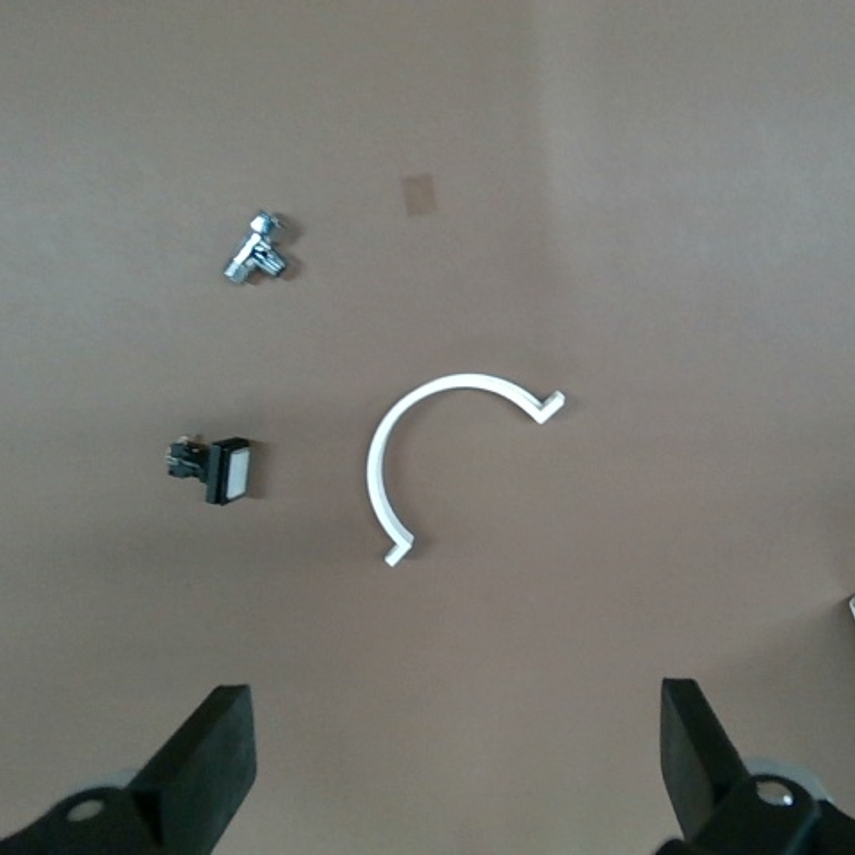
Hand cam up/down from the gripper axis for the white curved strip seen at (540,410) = up
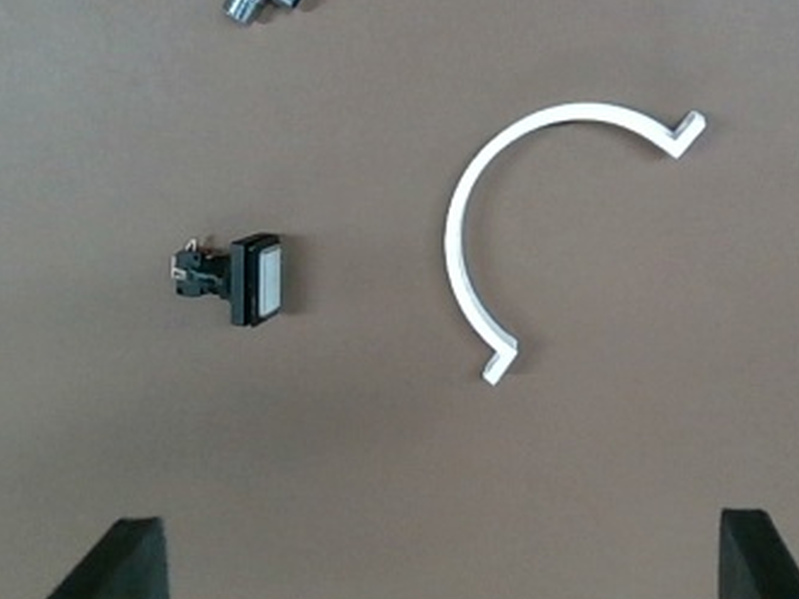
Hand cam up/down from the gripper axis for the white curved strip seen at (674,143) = up
